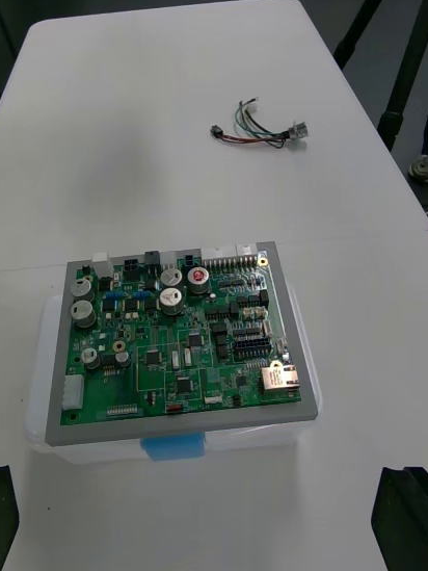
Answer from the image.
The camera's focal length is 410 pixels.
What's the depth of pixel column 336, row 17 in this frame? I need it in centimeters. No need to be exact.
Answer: 271cm
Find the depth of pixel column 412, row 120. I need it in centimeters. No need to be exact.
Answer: 202cm
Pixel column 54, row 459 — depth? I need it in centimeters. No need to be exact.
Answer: 41cm
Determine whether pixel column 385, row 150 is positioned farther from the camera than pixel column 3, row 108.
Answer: no
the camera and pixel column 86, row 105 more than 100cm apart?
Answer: no
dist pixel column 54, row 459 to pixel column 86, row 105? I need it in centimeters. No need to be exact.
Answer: 67cm
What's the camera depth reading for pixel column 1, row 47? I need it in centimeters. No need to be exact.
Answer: 261cm
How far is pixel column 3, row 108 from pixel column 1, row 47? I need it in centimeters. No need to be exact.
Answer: 238cm
